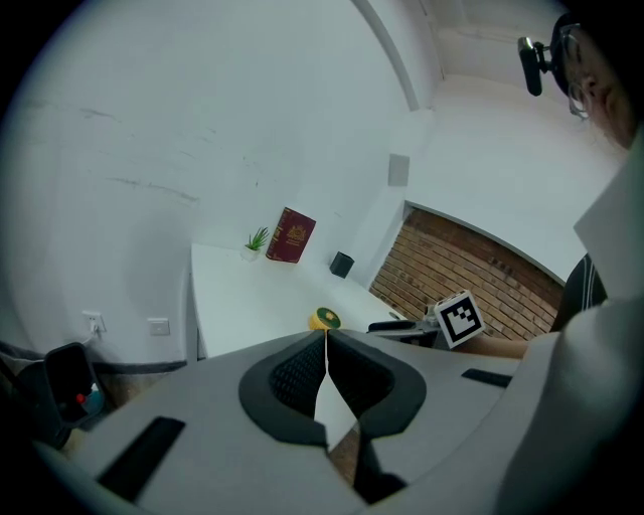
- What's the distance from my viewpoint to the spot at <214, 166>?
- 35.8 centimeters
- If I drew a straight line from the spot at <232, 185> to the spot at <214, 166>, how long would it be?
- 8.2 centimeters
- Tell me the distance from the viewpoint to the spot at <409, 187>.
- 98.0 centimeters
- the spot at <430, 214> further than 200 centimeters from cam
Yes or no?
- no
